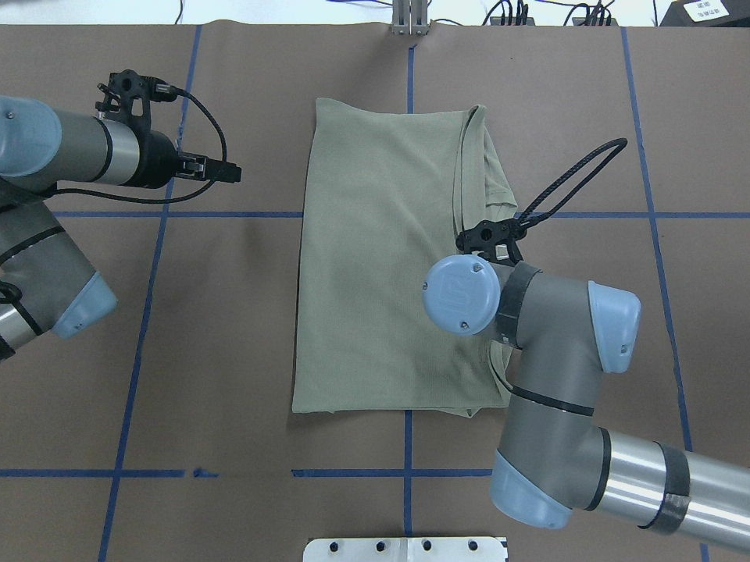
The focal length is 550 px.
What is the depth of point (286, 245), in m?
0.883
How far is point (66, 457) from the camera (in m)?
0.759
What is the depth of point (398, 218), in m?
0.876
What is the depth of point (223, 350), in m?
0.819
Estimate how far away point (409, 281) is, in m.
0.853
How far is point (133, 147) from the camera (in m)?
0.630
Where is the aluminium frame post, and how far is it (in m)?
(409, 17), 0.991 m
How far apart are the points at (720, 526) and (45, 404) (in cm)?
85.9
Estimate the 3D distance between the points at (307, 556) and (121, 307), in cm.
46.0
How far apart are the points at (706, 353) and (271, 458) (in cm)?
65.5
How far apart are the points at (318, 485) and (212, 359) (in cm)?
24.4
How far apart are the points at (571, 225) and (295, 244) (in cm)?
45.0
